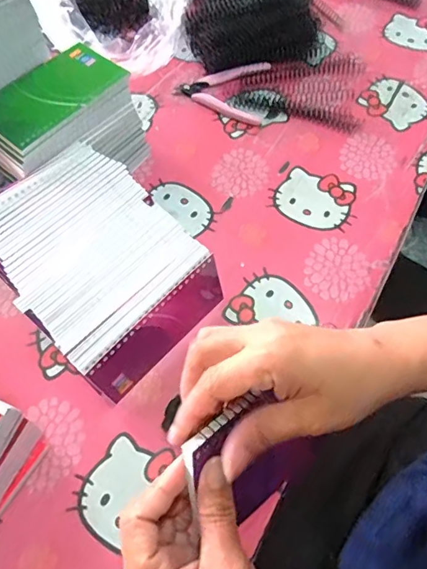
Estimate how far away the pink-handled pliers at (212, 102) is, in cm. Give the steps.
Opposite edges: (174, 92), (270, 65)
Actual size across the line of sight: about 12.3 cm
Size in pixels = sqrt((270 - 174)^2 + (92 - 65)^2) = 100 px
Focal length: about 460 px
Distance from the camera = focal length * actual size / size in pixels = 460 * 12.3 / 100 = 56.6 cm
